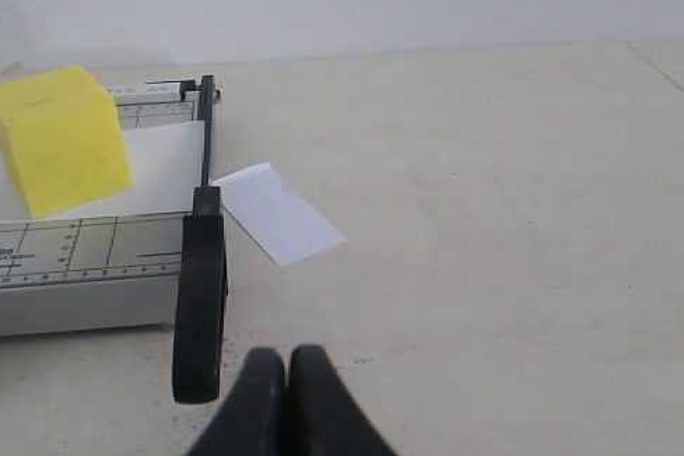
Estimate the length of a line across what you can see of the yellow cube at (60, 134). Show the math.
Actual size ≈ 8.1 cm
Edges: (40, 74), (82, 201)
Apparent size = √((82 - 40)² + (201 - 74)²) = 134 px
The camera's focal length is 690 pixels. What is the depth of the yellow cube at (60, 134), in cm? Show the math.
Depth = focal length · actual size / apparent size = 690 · 8.1 / 134 = 41.7 cm
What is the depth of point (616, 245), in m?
0.42
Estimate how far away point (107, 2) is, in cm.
62.6
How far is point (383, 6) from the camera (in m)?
0.64
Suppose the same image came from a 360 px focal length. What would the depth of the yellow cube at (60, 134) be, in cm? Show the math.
Depth = focal length · actual size / apparent size = 360 · 8.1 / 134 = 21.8 cm
